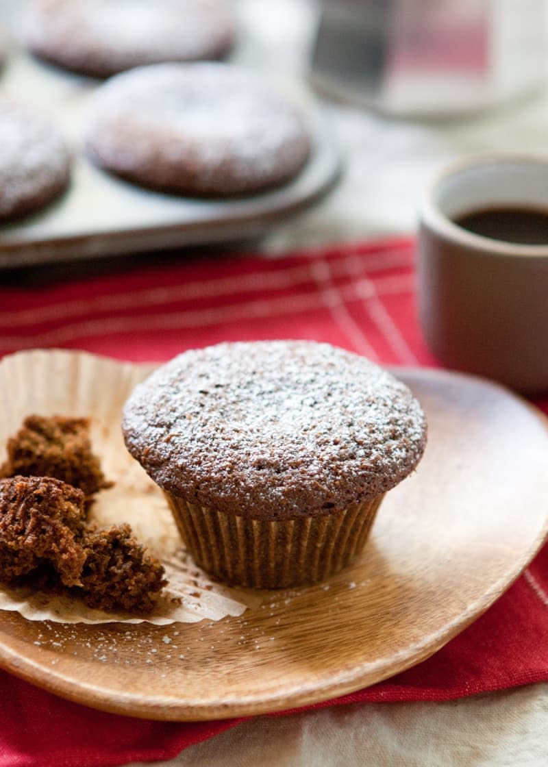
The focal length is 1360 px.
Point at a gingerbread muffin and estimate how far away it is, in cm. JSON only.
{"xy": [274, 454], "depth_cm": 35.0}
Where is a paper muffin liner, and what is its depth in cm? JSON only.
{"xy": [273, 544], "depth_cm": 36.0}
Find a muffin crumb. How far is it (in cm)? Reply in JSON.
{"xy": [119, 571], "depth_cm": 35.1}
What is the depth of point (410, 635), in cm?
34.3
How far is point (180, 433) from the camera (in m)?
0.359
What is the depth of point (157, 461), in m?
0.356
